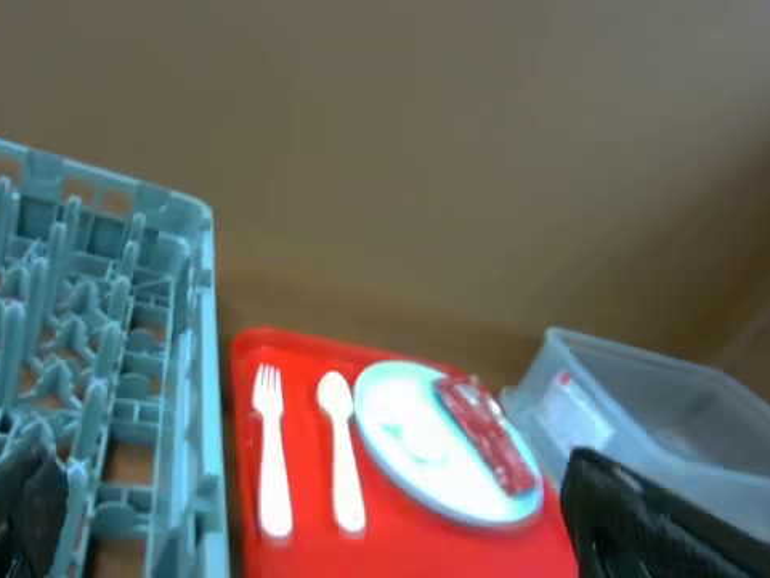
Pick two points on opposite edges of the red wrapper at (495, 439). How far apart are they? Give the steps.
True size ≈ 12.8 cm
Edges: (452, 378), (530, 488)
Size in the image = √((530 − 452)² + (488 − 378)²) = 135 px
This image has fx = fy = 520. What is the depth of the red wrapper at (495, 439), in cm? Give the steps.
Depth = focal length × true size / size in the image = 520 × 12.8 / 135 = 49.3 cm
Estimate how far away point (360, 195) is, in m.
0.630
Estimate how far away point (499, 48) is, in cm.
56.3
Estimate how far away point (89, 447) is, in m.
0.313
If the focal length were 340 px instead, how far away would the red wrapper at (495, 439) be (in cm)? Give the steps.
Depth = focal length × true size / size in the image = 340 × 12.8 / 135 = 32.2 cm
